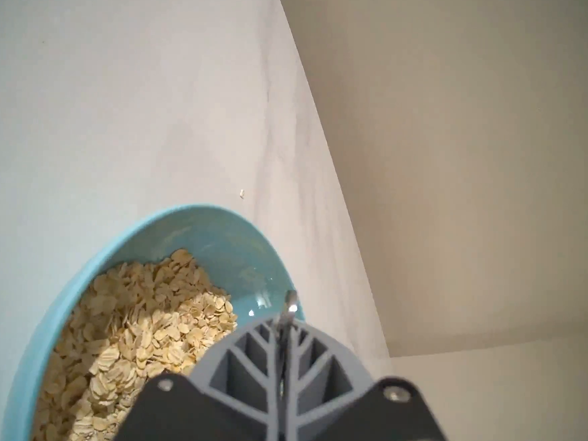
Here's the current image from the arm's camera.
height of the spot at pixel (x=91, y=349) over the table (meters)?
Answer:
About 0.020 m.
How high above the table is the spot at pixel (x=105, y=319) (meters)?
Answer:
About 0.020 m.
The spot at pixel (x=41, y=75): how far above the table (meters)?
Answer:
About 0.000 m.
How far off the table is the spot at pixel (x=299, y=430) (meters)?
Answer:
About 0.102 m.
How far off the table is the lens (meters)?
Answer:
About 0.131 m.
